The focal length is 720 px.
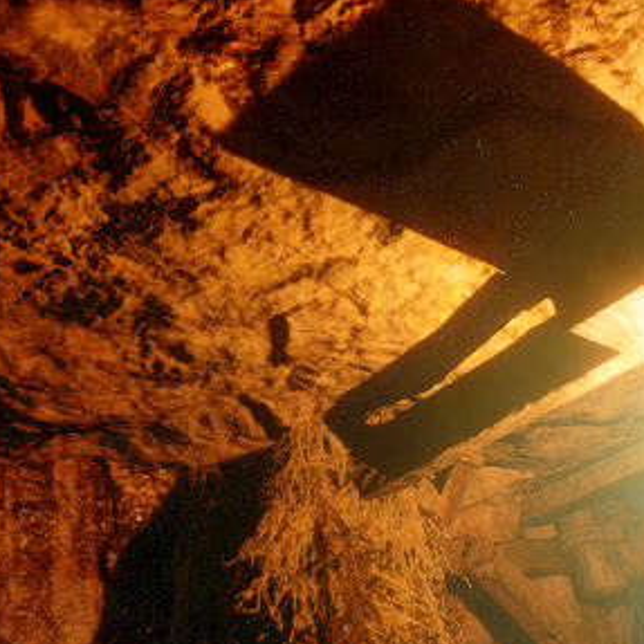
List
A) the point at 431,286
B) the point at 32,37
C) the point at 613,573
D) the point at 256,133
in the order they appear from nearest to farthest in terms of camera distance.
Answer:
the point at 32,37
the point at 256,133
the point at 431,286
the point at 613,573

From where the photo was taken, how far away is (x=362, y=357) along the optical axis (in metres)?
3.12

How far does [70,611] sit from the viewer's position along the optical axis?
318 centimetres

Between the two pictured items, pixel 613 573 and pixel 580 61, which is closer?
pixel 580 61

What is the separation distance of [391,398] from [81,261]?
72.0 inches

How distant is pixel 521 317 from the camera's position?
3.23 metres

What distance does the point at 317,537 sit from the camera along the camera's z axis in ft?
10.3

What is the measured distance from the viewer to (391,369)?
3256 millimetres

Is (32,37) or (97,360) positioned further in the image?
(97,360)

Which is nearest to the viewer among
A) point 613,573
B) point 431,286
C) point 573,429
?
point 431,286

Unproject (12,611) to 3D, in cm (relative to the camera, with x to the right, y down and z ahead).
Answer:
(-123, 116, 305)

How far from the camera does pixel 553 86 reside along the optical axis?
192 cm

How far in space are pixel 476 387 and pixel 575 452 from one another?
6.09 feet

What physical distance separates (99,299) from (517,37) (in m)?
1.52

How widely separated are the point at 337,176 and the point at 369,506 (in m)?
1.92

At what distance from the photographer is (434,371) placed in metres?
3.35

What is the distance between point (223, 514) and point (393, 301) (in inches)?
60.2

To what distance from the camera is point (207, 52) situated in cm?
156

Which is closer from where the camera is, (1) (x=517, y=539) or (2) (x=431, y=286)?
(2) (x=431, y=286)

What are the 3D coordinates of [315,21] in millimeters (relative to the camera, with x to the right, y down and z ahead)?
(-11, -660, 1540)

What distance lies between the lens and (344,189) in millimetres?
2160

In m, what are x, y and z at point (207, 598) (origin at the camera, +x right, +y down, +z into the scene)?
(-0.50, 1.22, 3.31)

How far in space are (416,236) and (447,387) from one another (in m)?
0.97
